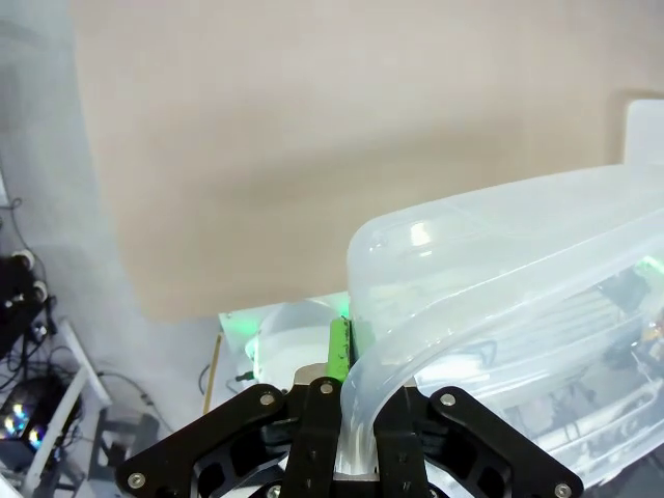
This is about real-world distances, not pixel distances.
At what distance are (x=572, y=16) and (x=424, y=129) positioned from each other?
0.254m

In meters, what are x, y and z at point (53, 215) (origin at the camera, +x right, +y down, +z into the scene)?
(-1.056, -0.149, 1.147)

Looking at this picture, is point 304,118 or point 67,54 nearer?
point 304,118

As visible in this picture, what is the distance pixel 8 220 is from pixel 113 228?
4.319 feet

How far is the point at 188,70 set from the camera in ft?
1.024

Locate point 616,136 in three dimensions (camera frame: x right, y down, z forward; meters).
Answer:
(0.385, -0.160, 0.387)

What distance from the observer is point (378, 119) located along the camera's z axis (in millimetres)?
354

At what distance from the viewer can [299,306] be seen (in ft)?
1.892

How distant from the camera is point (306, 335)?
20.91 inches

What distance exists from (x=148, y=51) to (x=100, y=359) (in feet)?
5.159

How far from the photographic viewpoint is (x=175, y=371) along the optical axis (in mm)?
1491

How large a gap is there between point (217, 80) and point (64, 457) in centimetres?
214.9

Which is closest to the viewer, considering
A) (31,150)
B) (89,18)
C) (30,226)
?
(89,18)

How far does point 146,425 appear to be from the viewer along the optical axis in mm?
1587

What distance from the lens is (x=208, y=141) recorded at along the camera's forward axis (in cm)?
34.3

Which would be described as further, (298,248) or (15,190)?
(15,190)

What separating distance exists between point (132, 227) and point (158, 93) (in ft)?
0.473

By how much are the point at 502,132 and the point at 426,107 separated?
0.311ft

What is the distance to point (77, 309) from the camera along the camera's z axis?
1.317m

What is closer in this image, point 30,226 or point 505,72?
point 505,72

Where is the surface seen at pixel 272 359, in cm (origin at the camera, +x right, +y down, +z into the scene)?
(-8.4, 14.8, 51.2)

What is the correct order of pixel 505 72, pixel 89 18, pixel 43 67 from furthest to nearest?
pixel 43 67 → pixel 505 72 → pixel 89 18

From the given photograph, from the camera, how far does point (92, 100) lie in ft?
1.004
